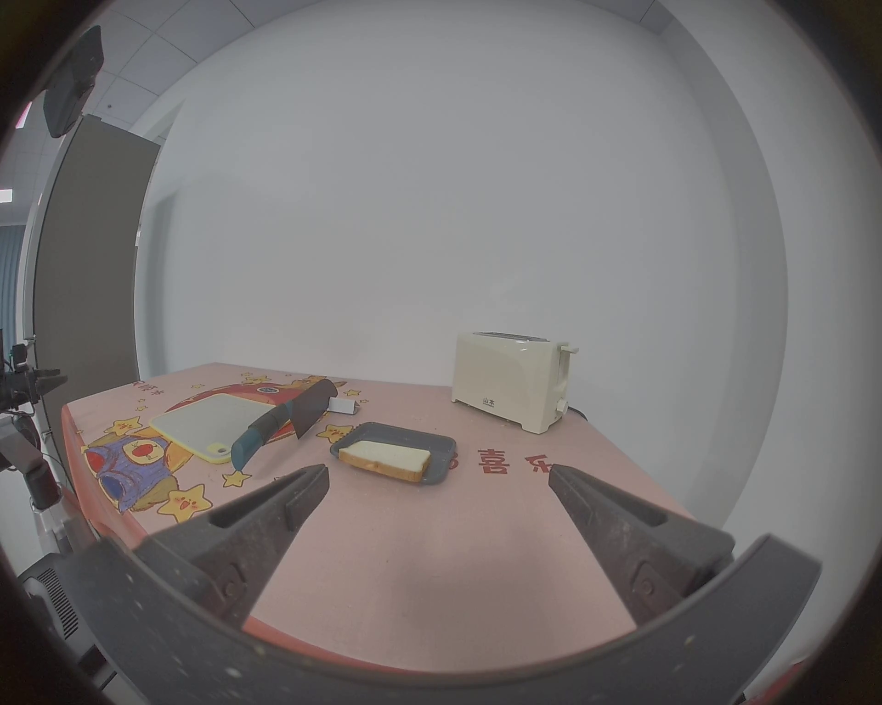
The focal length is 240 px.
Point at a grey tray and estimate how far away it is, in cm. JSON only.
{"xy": [442, 446], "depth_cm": 34.0}
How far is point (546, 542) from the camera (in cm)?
17.3
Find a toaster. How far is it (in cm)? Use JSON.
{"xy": [506, 375], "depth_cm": 42.5}
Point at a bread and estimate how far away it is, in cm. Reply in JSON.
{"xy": [396, 461], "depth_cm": 26.0}
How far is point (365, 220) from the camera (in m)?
0.603
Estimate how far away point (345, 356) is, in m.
0.661
